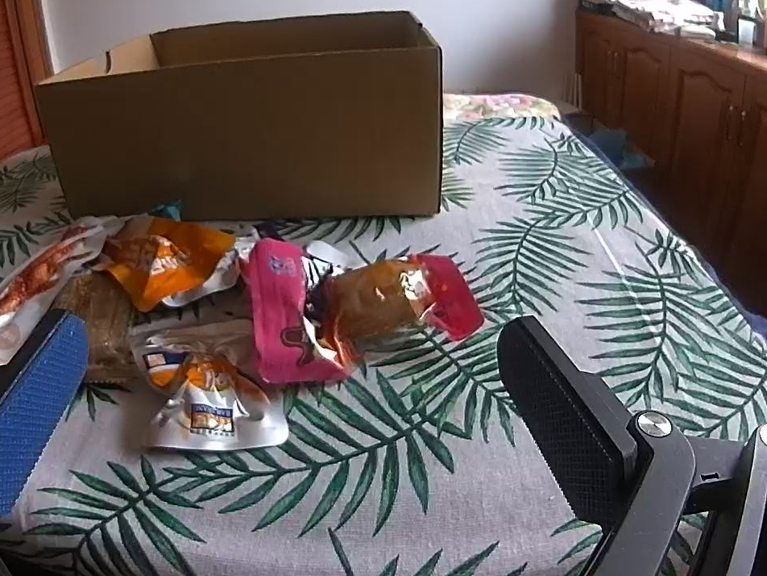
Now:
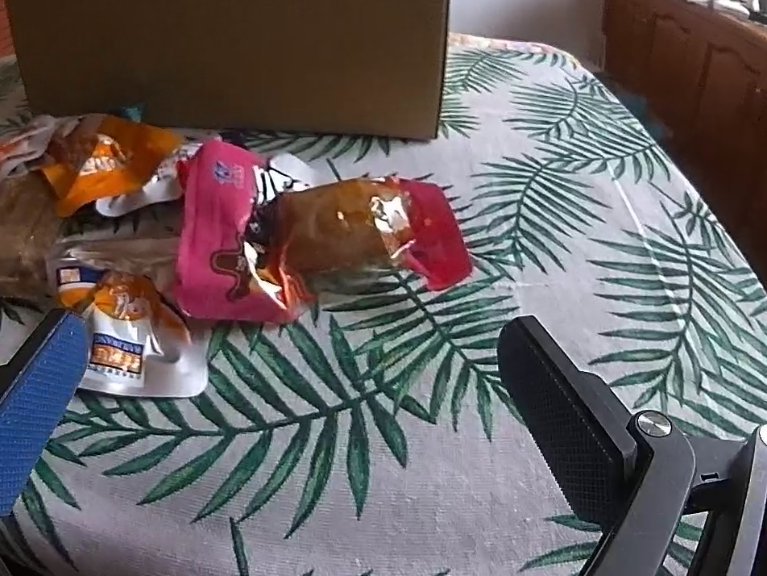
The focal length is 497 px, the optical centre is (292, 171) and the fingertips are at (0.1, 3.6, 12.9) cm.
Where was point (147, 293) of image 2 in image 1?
[226, 368]
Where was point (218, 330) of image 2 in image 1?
[288, 391]
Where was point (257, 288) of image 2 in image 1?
[319, 355]
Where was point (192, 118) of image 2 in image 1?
[223, 212]
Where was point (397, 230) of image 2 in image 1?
[421, 297]
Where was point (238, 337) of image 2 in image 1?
[305, 395]
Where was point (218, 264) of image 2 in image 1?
[287, 339]
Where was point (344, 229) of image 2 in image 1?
[381, 301]
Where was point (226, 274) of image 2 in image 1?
[295, 346]
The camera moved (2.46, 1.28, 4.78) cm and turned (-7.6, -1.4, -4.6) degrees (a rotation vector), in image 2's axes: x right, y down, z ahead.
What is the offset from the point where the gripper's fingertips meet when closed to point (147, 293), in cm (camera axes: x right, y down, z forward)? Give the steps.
Match in image 1: (226, 368)
Lens distortion: small
With the camera's turn undone = (226, 368) rotated by (7.6, 1.4, 4.6) degrees = (228, 290)
Disparity in x = 228 - 147 = 81 px
Pixels from centre = 228 - 292 = -64 px
Depth = (focal length * move right - pixels from centre * move ahead) / disparity = (497 * 2.46 - (-64) * 4.78) / 81 = (1222.62 - (-305.92)) / 81 = 1528.54 / 81 = 18.9 cm
Right of the camera ≈ -5.8 cm
Down from the camera ≈ 4.9 cm
From the fingertips = (right, down, depth) - fingertips = (-5.8, 4.9, 18.9) - (0.1, 3.6, 12.9) = (-5.9, 1.3, 6.0) cm
Between the fingers? no
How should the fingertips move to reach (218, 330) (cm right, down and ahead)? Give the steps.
Match in image 1: (288, 391)
Lens distortion: significant, but it mostly cancels in the depth
With the camera's turn undone = (288, 391) rotated by (7.6, 1.4, 4.6) degrees = (286, 316)
Disparity in x = 286 - 218 = 68 px
Pixels from centre = 286 - 292 = -6 px
Depth = (focal length * move right - pixels from centre * move ahead) / disparity = (497 * 2.46 - (-6) * 4.78) / 68 = (1222.62 - (-28.68)) / 68 = 1251.3 / 68 = 18.4 cm
Right of the camera ≈ -2.9 cm
Down from the camera ≈ 6.2 cm
From the fingertips = (right, down, depth) - fingertips = (-2.9, 6.2, 18.4) - (0.1, 3.6, 12.9) = (-3.0, 2.6, 5.5) cm
Between the fingers? no
